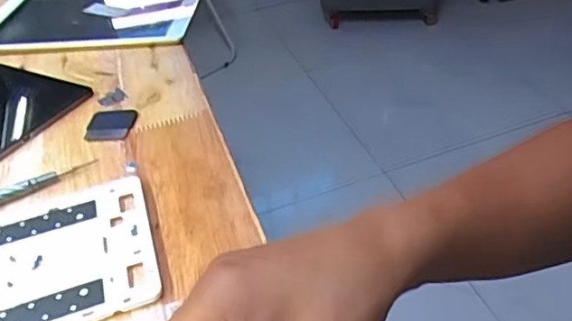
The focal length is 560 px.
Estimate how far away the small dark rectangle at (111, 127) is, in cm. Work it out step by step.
Endpoints: (86, 126), (135, 124)
Physical size ≈ 4.2 cm
Size in pixels = √((135 - 86)² + (126 - 124)²) = 49 px
Depth = focal length · physical size / size in pixels = 560 · 4.2 / 49 = 48.0 cm
